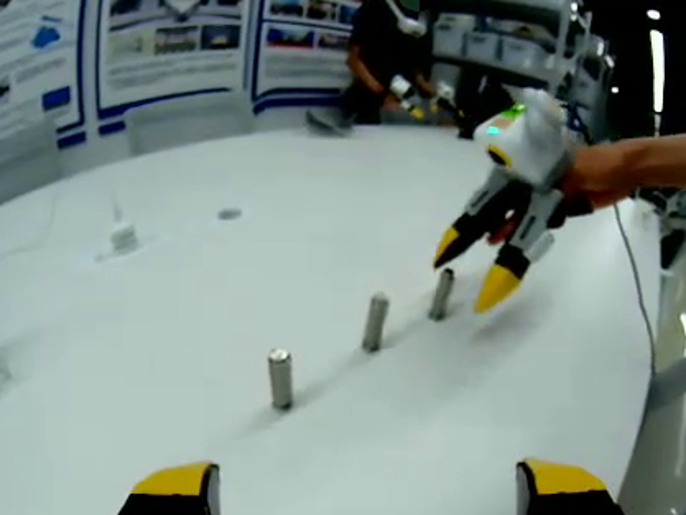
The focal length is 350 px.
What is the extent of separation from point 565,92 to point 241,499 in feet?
11.318

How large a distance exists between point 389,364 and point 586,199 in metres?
0.248

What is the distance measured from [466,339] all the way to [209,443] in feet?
0.823

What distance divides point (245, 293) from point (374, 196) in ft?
1.147

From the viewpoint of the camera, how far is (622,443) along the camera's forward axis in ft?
0.678

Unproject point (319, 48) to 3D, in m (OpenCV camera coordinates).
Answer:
(-0.183, -1.514, 2.193)

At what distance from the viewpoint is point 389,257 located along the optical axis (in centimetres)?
44.5

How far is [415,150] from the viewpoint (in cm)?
104.3

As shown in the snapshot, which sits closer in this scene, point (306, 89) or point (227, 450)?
point (227, 450)

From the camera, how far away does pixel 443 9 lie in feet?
7.474

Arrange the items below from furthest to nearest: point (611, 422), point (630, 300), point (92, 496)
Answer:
point (630, 300) > point (611, 422) > point (92, 496)

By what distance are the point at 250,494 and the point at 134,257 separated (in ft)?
1.135

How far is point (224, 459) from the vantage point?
197mm

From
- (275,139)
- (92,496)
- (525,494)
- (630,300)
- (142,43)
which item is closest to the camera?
(525,494)

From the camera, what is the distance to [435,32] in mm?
2364

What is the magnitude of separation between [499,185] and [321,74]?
7.879 feet

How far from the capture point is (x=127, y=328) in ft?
0.962

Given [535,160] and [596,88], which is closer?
[535,160]

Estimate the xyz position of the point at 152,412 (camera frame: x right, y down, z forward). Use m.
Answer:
(-0.150, 0.113, 0.221)

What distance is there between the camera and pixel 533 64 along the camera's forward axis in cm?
193.2

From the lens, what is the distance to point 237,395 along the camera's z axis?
246 millimetres

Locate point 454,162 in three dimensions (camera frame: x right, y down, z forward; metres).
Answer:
(0.331, -0.295, 0.991)

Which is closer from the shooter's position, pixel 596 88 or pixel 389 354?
pixel 389 354
